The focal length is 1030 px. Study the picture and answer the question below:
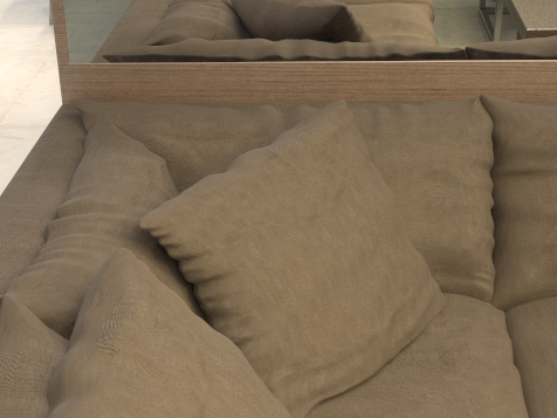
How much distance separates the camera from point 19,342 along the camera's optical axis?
1.17 metres

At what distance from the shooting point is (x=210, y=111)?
1.82 meters

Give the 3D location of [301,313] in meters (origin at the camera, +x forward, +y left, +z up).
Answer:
(1.46, -0.03, -0.15)

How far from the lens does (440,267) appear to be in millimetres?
1732

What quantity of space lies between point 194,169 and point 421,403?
21.2 inches

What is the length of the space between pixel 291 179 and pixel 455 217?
329mm

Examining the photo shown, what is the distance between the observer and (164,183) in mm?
1612

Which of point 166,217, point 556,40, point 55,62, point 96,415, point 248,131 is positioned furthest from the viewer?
point 55,62

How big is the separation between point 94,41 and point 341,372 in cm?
85

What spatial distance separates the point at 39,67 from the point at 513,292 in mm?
2824

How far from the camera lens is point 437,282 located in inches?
68.7

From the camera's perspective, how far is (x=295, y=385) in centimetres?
145

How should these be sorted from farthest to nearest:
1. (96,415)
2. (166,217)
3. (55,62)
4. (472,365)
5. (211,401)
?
(55,62) → (472,365) → (166,217) → (211,401) → (96,415)

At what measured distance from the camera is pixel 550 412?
1493mm

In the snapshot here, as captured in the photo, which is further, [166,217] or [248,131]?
[248,131]

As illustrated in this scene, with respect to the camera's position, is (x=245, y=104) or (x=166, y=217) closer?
(x=166, y=217)

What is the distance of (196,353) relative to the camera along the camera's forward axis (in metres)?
1.17

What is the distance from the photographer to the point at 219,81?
1981mm

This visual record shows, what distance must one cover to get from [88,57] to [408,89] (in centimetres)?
61

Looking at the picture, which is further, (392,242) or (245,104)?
(245,104)

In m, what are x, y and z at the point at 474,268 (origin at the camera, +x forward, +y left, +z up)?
(1.73, -0.32, -0.10)

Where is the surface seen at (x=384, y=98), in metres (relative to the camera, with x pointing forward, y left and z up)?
(1.98, -0.20, 0.21)

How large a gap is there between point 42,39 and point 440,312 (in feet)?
10.4
